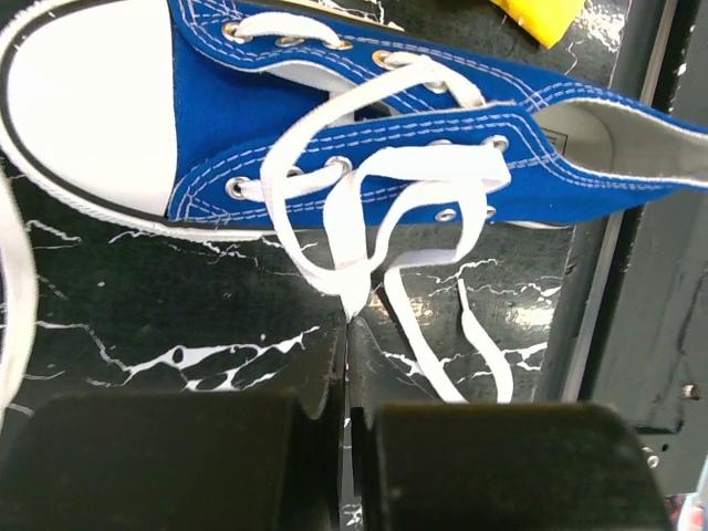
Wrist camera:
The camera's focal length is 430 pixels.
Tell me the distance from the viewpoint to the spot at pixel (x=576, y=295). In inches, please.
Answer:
About 10.5 inches
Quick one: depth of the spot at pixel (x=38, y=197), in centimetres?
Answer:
About 16.2 centimetres
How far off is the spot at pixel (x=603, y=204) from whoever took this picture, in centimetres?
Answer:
About 18.4 centimetres
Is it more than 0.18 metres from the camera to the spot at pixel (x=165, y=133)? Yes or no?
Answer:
No
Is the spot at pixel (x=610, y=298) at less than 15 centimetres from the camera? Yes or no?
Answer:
No
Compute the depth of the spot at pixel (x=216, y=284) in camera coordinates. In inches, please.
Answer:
About 7.4 inches
